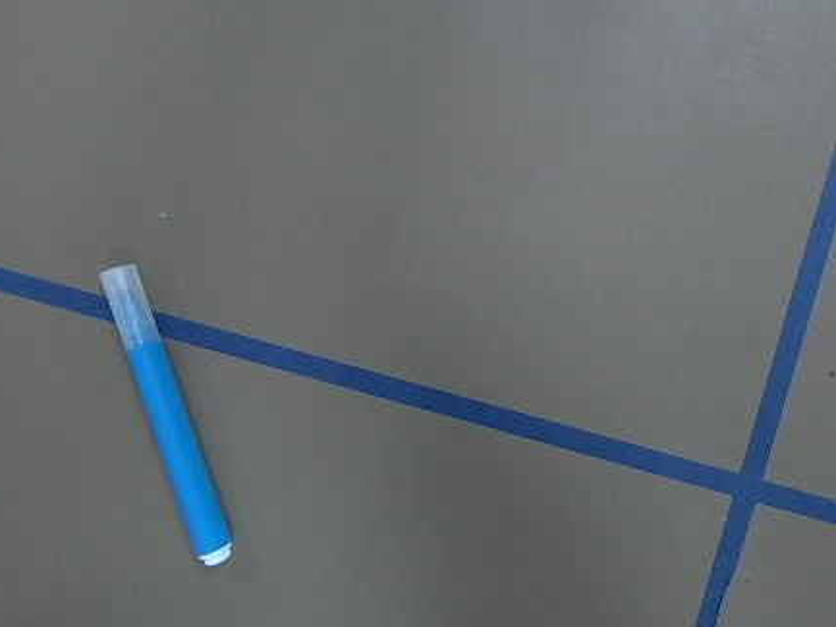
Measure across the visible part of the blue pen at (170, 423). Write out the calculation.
Actual span ≈ 13.3 cm
Edge pixels: (116, 266), (219, 562)
Apparent span = √((219 − 116)² + (562 − 266)²) = 313 px
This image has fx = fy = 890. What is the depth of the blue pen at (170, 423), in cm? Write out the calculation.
Distance = focal length × actual span / apparent span = 890 × 13.3 / 313 = 37.8 cm
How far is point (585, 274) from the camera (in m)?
0.386
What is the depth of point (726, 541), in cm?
38.6
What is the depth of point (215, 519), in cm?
38.0
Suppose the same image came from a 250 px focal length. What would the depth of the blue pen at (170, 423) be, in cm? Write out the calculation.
Distance = focal length × actual span / apparent span = 250 × 13.3 / 313 = 10.6 cm
